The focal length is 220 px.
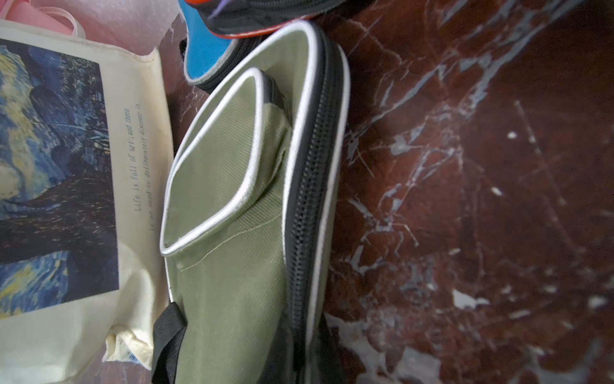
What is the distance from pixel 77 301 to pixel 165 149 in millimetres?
159

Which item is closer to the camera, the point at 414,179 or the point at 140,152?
the point at 414,179

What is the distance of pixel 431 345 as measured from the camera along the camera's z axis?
7.7 centimetres

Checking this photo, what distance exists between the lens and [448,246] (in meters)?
0.080

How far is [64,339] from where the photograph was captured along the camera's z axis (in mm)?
149

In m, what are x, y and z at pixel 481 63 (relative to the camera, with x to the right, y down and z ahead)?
(0.071, -0.047, 0.084)

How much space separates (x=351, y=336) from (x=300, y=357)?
0.031 m

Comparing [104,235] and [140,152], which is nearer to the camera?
[104,235]

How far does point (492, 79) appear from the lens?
8.1 centimetres

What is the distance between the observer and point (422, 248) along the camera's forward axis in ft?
0.279

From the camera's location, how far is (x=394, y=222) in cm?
9.3

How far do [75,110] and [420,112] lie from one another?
280mm

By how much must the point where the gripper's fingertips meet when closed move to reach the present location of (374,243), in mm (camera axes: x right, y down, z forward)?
(33, -29, 1)

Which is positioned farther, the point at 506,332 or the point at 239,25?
the point at 239,25

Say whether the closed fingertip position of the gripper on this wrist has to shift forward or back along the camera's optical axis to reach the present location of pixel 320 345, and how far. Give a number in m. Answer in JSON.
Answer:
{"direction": "back", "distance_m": 0.025}

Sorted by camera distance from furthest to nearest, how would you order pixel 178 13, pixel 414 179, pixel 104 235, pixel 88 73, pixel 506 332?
pixel 178 13 → pixel 88 73 → pixel 104 235 → pixel 414 179 → pixel 506 332

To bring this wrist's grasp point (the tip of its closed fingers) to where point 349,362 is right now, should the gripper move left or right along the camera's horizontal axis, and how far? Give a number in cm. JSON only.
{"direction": "right", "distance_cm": 2.1}

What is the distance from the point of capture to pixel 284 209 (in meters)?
0.083

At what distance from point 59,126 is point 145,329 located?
18.4cm

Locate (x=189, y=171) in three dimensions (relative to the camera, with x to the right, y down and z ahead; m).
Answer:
(-0.089, -0.016, 0.174)

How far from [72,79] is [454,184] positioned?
0.319 meters

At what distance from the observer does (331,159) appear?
0.080 meters

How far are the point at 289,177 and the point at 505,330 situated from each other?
0.271 feet

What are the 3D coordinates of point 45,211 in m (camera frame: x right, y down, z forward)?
(-0.183, 0.012, 0.154)

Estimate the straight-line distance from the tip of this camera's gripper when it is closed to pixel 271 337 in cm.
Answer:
2.0

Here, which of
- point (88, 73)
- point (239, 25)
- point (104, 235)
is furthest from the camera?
point (88, 73)

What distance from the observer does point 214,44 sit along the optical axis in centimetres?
18.0
